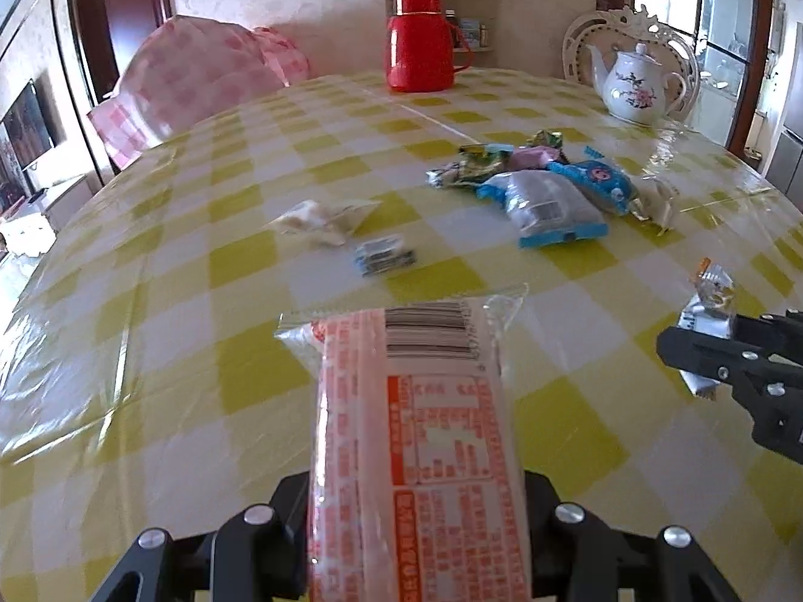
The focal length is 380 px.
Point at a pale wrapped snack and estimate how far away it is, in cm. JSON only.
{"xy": [324, 222], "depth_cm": 25.6}
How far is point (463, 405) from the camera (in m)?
0.084
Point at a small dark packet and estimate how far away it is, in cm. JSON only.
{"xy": [386, 254], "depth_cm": 23.7}
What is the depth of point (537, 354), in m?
0.198
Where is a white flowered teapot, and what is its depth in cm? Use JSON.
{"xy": [636, 85], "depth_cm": 45.9}
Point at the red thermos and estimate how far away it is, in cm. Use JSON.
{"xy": [421, 40], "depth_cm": 52.6}
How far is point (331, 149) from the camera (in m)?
0.403
